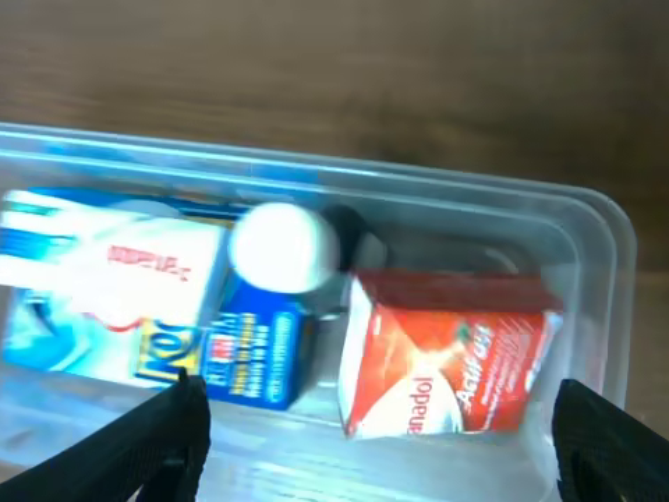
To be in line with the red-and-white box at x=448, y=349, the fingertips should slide 1 in right.
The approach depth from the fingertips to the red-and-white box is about 3 in.
